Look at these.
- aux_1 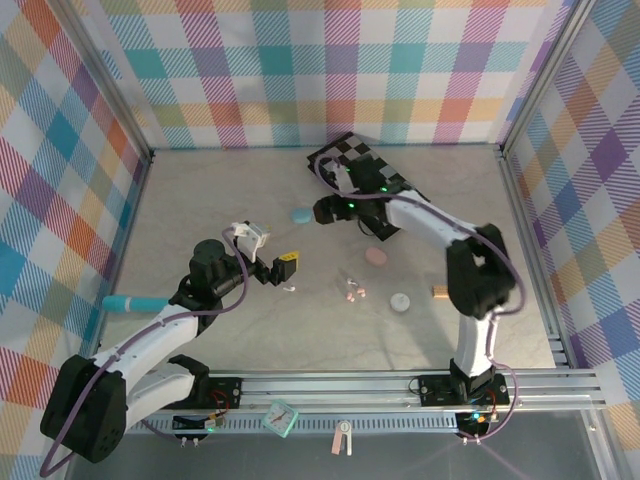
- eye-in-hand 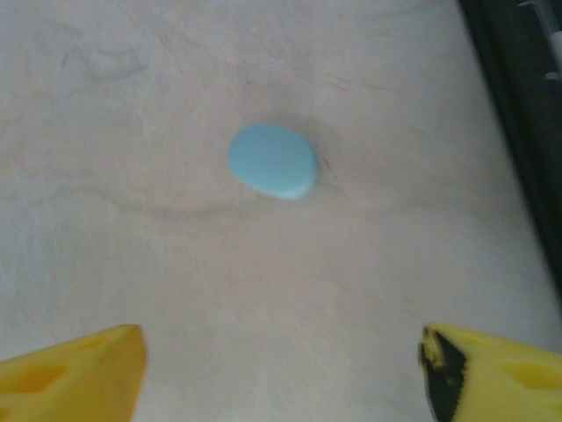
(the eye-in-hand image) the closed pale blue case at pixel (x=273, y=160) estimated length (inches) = 2.4
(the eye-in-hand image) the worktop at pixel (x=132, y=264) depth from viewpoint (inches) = 10.4
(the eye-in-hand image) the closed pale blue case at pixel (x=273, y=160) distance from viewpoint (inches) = 8.3
